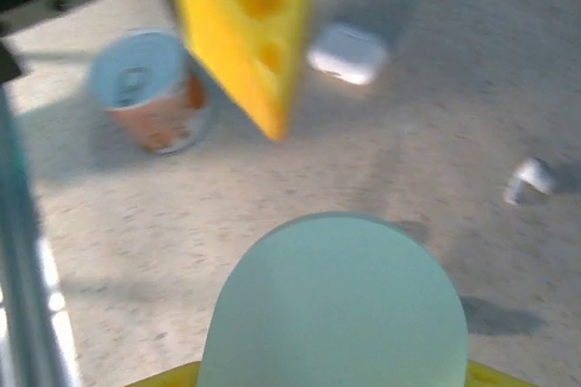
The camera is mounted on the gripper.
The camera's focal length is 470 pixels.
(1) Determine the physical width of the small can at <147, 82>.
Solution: Roughly 0.067m
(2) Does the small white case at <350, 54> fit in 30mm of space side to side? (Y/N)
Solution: N
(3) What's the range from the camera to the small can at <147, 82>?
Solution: Roughly 0.328m
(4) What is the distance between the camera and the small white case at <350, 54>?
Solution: Roughly 0.355m
